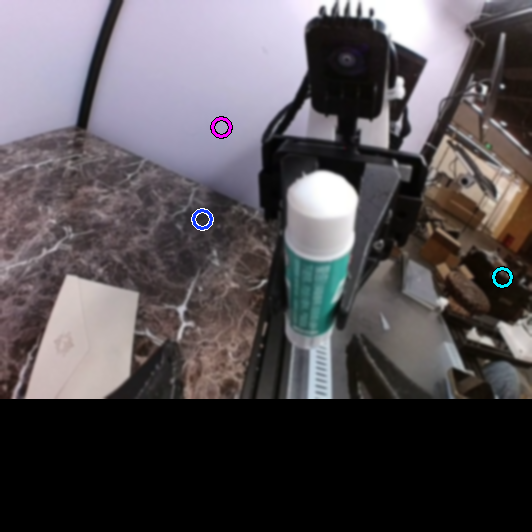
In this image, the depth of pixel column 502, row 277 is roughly 232 centimetres.
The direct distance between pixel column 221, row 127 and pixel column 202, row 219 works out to 29 centimetres.
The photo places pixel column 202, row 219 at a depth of 60 centimetres.
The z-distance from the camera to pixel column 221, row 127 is 77 centimetres.
